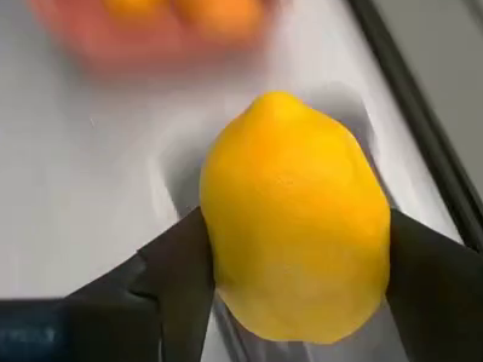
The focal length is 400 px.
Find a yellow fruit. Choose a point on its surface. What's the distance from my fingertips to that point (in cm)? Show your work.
Where the fingertips would meet: at (302, 221), depth: about 10.9 cm
Yellow fruit: at (294, 202), depth: about 8.8 cm
Ahead = object depth - fingertip depth = 8.8 - 10.9 = -2.1 cm
Right of the fingertips: about -0.4 cm
Down from the fingertips: about -0.8 cm
Distance = sqrt(ahead^2 + right^2 + down^2) = sqrt((-2.1)^2 + (-0.4)^2 + (-0.8)^2) = 2.3 cm
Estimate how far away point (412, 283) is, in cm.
8.5
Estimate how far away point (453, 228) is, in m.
0.322
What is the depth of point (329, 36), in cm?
40.4
